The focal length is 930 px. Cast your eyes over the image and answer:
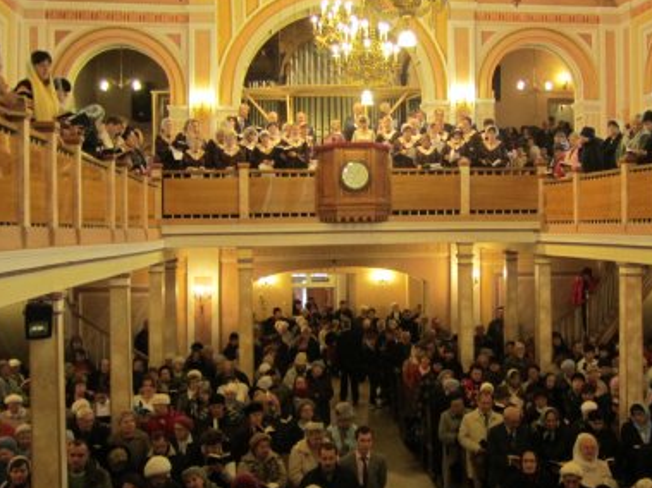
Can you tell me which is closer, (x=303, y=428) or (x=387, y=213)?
(x=303, y=428)

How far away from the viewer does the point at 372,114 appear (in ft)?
80.6

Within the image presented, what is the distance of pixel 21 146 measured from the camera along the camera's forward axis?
23.3 feet

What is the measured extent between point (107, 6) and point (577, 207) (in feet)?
39.6

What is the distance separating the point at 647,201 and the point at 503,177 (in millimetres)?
4849

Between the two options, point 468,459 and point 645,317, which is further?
point 645,317

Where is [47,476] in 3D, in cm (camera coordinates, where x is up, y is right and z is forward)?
(-206, -246, 850)

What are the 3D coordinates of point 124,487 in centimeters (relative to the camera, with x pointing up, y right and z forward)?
(-207, -171, 813)

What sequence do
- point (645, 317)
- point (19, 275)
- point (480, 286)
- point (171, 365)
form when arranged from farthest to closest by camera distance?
point (480, 286), point (645, 317), point (171, 365), point (19, 275)

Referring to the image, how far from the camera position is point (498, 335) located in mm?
19279

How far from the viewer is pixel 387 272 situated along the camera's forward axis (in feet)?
75.6

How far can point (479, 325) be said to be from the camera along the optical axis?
70.6 ft

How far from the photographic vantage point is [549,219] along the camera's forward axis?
16.1m

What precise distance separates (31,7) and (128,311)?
1063 centimetres

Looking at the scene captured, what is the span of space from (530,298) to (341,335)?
651 cm

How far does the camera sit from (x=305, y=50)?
25301 mm

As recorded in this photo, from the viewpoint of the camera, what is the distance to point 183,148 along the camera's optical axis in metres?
16.3

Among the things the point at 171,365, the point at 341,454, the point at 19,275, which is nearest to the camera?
the point at 19,275

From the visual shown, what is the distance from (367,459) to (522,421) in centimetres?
223

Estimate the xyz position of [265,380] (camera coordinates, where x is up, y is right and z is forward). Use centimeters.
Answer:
(-182, -79, 1249)

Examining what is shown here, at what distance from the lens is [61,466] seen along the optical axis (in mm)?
8600

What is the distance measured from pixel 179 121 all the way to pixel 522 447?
1400 cm

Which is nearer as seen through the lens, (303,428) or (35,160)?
(35,160)
